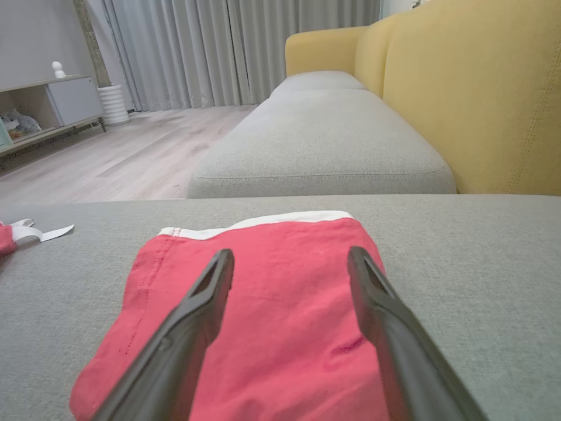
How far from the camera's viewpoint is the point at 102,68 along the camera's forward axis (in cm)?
296.1

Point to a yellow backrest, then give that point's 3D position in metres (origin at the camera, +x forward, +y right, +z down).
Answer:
(526, 99), at (0.434, 0.376, -0.170)

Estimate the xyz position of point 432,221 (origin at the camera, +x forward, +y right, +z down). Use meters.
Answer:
(0.296, 0.159, 0.012)

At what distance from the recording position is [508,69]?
0.47m

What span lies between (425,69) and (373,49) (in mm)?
879

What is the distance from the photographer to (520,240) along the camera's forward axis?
258 mm

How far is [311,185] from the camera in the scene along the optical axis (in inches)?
22.49

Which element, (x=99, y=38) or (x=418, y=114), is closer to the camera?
(x=418, y=114)

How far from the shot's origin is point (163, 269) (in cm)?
20.0

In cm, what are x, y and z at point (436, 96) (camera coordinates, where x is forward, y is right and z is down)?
(74.8, 39.9, -29.2)

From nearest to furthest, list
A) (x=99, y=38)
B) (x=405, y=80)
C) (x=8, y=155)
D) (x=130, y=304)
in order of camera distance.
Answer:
(x=130, y=304)
(x=405, y=80)
(x=8, y=155)
(x=99, y=38)

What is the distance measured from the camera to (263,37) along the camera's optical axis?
3253mm

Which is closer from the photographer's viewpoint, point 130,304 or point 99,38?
point 130,304

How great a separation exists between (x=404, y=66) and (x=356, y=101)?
0.22 m

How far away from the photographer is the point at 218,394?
14.0 cm

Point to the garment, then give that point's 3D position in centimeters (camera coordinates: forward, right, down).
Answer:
(275, 316), at (16.7, -0.3, 6.3)

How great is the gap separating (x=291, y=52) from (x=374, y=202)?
2750 millimetres

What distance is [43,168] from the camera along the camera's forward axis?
1952mm
